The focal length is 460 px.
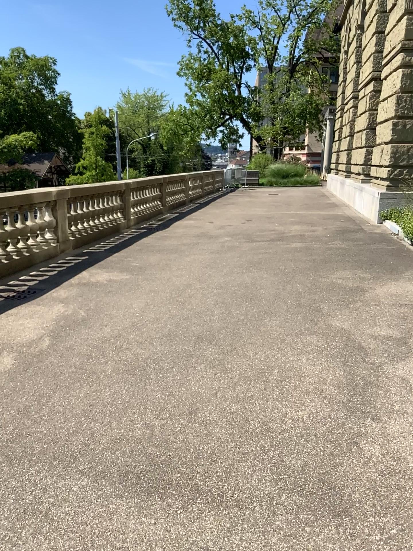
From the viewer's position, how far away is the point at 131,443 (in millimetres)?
2488

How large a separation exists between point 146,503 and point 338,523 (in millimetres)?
837

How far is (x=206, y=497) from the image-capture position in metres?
2.10

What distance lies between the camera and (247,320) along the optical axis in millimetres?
4297

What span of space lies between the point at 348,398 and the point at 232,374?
801 mm

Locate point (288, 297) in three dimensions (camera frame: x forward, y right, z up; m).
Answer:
(4.93, 0.89, -0.30)

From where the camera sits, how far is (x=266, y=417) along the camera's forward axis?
8.94 feet

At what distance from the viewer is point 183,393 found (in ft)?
9.86

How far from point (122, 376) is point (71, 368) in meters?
0.43

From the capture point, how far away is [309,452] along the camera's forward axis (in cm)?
241

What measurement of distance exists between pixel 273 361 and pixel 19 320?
255 cm

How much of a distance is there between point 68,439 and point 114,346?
125 centimetres

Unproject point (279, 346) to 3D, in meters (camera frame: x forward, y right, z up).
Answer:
(3.71, 0.60, -0.62)

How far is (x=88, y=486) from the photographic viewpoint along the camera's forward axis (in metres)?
2.17

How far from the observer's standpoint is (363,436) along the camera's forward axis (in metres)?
2.53

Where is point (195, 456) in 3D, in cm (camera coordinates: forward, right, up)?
(239, -5, -97)

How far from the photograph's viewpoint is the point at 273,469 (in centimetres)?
228

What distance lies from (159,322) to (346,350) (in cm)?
168
